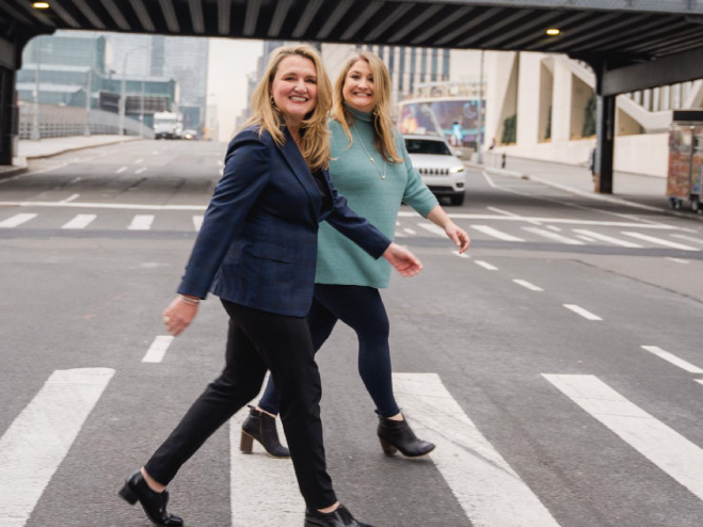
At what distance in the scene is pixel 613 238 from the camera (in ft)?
70.3

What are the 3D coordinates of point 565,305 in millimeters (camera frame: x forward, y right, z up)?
(11454, 2218, -436)

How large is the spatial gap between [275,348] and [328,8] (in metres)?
28.4

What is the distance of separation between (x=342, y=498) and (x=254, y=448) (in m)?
0.96

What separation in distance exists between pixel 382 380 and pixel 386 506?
0.83 m

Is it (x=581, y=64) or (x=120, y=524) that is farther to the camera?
(x=581, y=64)

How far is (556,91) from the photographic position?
76.4m

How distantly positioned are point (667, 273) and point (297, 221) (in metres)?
11.9

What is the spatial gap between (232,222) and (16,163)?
38273 millimetres

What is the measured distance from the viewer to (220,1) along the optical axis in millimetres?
30972

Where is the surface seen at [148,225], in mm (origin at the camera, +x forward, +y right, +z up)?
(20272, -3755, 701)

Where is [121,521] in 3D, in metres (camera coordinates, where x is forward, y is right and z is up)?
(4.45, -0.93, -1.05)

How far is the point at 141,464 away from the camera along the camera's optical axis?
5204 mm

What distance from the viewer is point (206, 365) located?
7.68 m

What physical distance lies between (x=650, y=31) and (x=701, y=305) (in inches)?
929

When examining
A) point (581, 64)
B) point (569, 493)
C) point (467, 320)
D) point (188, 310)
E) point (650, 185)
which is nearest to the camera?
point (188, 310)

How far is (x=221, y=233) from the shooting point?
408 centimetres

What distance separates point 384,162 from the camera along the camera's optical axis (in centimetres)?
540

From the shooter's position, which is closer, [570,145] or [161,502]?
[161,502]

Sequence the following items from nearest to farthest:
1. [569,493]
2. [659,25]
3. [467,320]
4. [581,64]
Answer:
1. [569,493]
2. [467,320]
3. [659,25]
4. [581,64]

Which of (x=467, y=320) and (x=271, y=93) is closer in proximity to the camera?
(x=271, y=93)

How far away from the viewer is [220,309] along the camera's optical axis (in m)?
10.4

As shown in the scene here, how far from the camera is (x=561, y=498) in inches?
193
